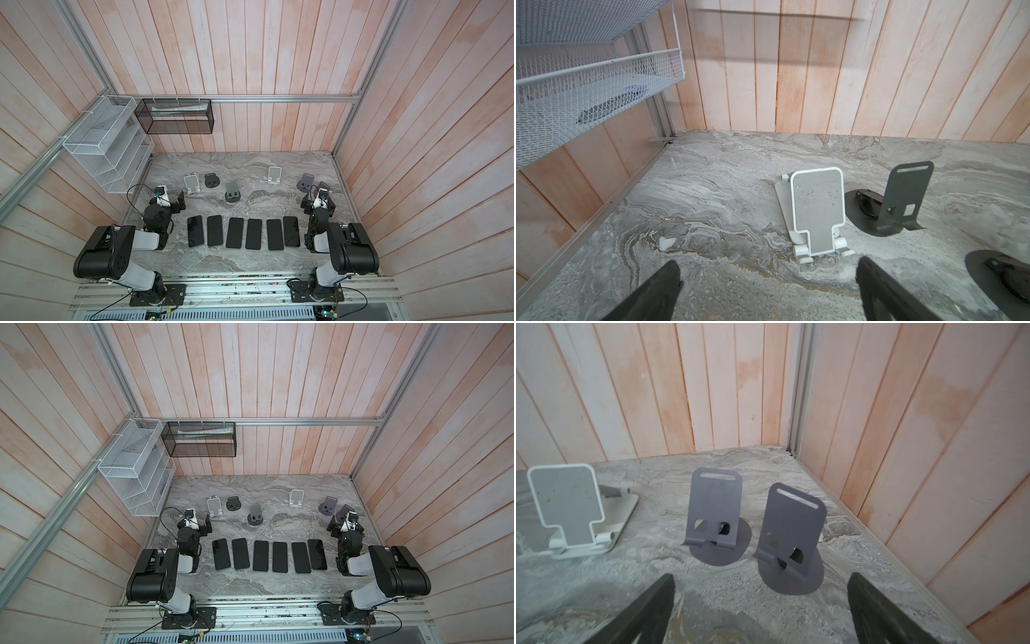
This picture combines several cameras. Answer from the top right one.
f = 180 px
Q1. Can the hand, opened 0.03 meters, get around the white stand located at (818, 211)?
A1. no

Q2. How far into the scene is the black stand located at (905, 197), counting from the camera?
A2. 0.217 meters

